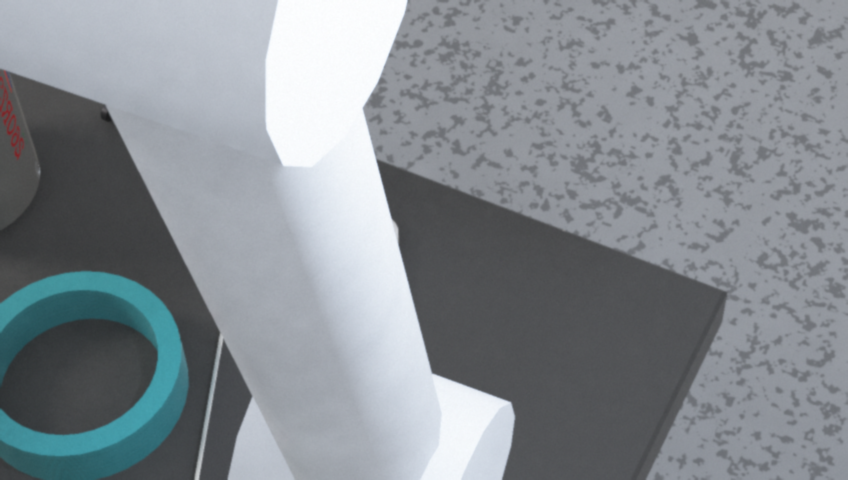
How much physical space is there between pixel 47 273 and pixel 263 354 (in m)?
0.437

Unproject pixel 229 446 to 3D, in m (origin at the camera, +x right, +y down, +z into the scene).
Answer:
(-0.086, 0.091, 0.812)

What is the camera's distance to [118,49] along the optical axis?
0.324m

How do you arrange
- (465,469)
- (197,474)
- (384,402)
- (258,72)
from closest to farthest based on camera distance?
1. (258,72)
2. (384,402)
3. (465,469)
4. (197,474)

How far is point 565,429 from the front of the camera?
0.821 m

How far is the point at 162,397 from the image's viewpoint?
2.656 feet

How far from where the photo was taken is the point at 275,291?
0.428m

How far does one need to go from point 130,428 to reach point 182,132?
0.458 m

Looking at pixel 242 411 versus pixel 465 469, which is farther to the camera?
pixel 242 411

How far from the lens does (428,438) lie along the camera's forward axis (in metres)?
0.558

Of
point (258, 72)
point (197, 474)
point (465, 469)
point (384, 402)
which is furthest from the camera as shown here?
point (197, 474)

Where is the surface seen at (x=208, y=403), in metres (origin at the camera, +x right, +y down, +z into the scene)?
(-0.096, 0.073, 0.827)

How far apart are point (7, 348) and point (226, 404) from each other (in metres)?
0.106

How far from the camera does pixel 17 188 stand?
2.890 feet

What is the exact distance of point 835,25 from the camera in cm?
187.0

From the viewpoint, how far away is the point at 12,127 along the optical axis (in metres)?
0.858

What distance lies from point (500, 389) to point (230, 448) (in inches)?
4.88

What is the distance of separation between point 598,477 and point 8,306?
0.277m

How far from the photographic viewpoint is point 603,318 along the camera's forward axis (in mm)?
855

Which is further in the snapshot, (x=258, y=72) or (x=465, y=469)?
(x=465, y=469)

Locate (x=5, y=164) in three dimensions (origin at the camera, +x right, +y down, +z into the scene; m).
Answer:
(-0.195, -0.035, 0.863)

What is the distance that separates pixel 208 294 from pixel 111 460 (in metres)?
0.378
